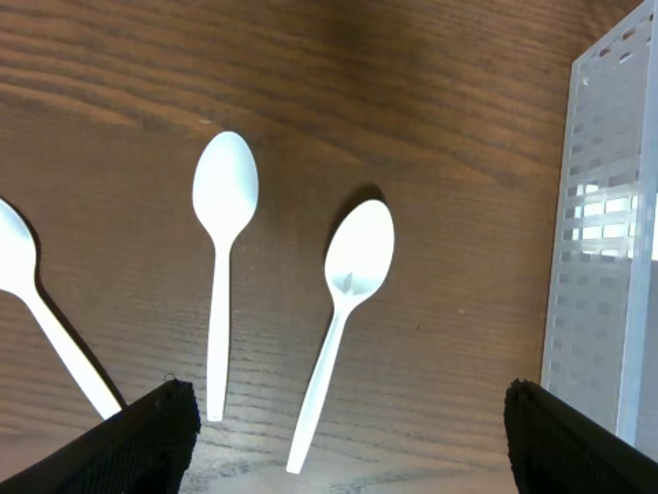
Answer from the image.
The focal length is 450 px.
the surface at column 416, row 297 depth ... 28 centimeters.
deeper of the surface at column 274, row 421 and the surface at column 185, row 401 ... The surface at column 274, row 421.
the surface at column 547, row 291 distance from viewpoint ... 29 centimeters.
